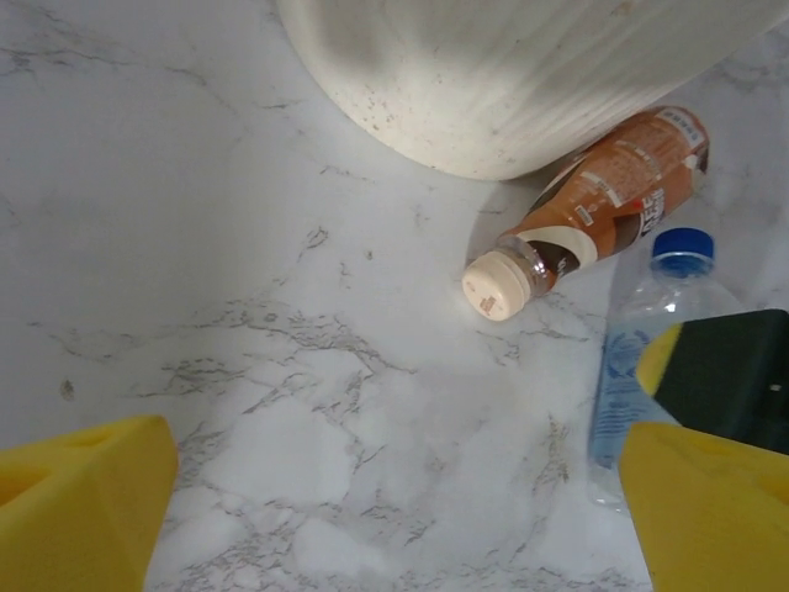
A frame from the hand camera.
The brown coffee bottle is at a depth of 9.4 inches.
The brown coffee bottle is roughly 2.0 inches across.
